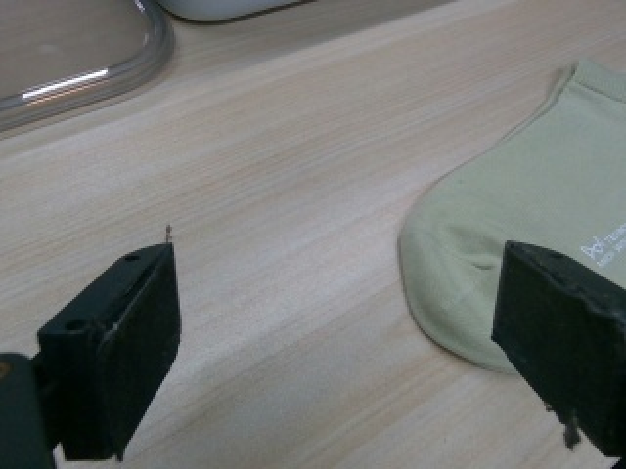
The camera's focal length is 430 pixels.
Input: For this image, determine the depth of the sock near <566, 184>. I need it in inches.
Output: Approximately 7 inches.
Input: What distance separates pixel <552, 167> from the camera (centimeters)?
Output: Approximately 19 centimeters.
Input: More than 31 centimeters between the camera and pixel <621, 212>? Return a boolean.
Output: False
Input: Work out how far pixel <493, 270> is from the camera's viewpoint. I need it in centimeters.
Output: Approximately 16 centimeters.
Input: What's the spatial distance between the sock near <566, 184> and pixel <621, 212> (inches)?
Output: Approximately 1 inch.
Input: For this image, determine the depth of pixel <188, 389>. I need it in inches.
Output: Approximately 5 inches.
